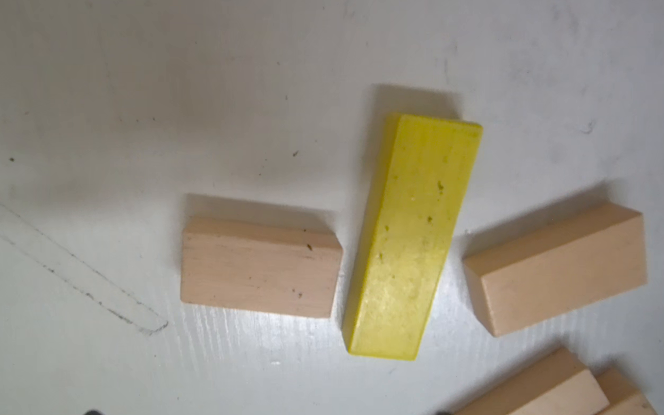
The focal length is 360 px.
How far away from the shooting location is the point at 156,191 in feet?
0.413

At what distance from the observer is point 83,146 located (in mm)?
117

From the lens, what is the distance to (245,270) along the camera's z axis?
12.8 cm

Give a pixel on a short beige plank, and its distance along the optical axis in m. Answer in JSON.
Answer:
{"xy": [262, 269], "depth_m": 0.129}

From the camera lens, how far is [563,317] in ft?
0.565

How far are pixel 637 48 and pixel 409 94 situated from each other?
7.5cm

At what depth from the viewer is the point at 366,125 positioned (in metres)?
0.134

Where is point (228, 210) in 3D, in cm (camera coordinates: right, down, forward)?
(-4.1, 0.1, 13.4)

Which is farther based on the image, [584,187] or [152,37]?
[584,187]

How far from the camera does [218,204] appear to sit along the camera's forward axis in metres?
0.132

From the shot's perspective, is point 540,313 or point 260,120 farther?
point 540,313

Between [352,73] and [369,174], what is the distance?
34mm

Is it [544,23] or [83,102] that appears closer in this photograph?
[83,102]

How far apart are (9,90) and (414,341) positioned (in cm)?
17.3

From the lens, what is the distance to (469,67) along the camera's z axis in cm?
13.4

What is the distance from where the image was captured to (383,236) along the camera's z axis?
0.133 m

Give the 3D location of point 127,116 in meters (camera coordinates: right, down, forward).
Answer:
(-0.073, -0.030, 0.117)

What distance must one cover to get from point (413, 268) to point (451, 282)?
0.030 meters
